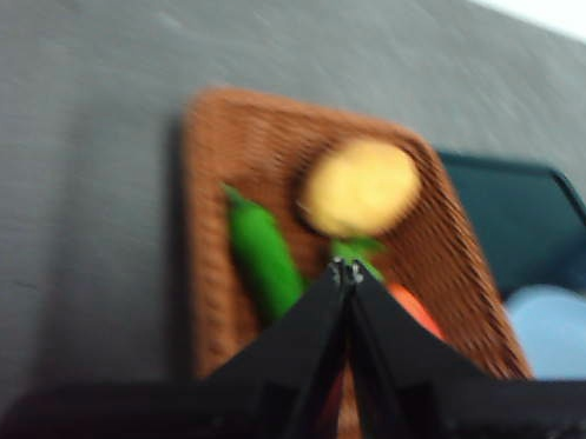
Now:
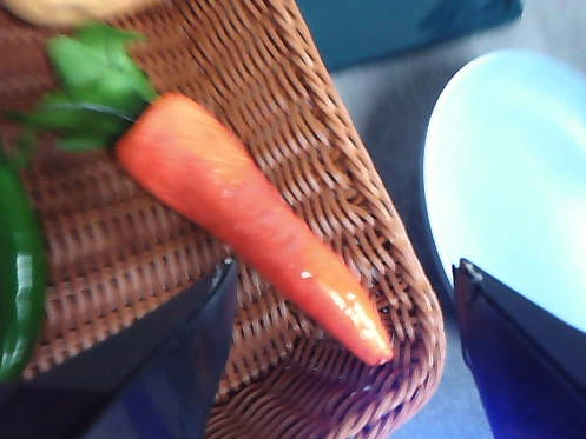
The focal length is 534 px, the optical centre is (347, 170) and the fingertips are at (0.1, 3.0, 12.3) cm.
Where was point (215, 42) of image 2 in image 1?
[417, 266]
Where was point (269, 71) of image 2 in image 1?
[456, 289]
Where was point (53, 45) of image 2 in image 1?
[330, 244]
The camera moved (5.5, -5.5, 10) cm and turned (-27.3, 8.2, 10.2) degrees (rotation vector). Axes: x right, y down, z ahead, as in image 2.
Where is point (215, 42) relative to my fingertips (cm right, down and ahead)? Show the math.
In image 1: (417, 266)
Lens distortion: small
With the camera's turn undone = (417, 266) rotated by (27.3, -8.2, -10.2) degrees = (333, -1)
Disparity in x = 333 - 215 = 118 px
Pixels from centre = 333 - 347 = -14 px
Depth = (focal length * move right - pixels from centre * move ahead) / disparity = (534 * 5.5 - (-14) * 10) / 118 = (2937 - (-140)) / 118 = 3077 / 118 = 26.1 cm
Right of the camera = (x - centre x) * depth / focal length = (215 - 347) * 26.1 / 534 = -6.5 cm
Down from the camera = (y - centre y) * depth / focal length = (42 - 170) * 26.1 / 534 = -6.3 cm
Offset = (right, down, depth) - fingertips = (-6.5, -6.3, 26.1) - (0.1, 3.0, 12.3) = (-6.6, -9.3, 13.8) cm
Is that point where the fingertips would close? no
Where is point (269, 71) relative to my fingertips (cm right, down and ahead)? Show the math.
In image 1: (456, 289)
Lens distortion: small
With the camera's turn undone = (456, 289) rotated by (27.3, -8.2, -10.2) degrees = (374, 16)
Disparity in x = 374 - 269 = 105 px
Pixels from centre = 374 - 347 = 27 px
Depth = (focal length * move right - pixels from centre * move ahead) / disparity = (534 * 5.5 - 27 * 10) / 105 = (2937 - 270) / 105 = 2667 / 105 = 25.4 cm
Right of the camera = (x - centre x) * depth / focal length = (269 - 347) * 25.4 / 534 = -3.7 cm
Down from the camera = (y - centre y) * depth / focal length = (71 - 170) * 25.4 / 534 = -4.7 cm
Offset = (right, down, depth) - fingertips = (-3.7, -4.7, 25.4) - (0.1, 3.0, 12.3) = (-3.8, -7.7, 13.1) cm
Is that point where the fingertips would close? no
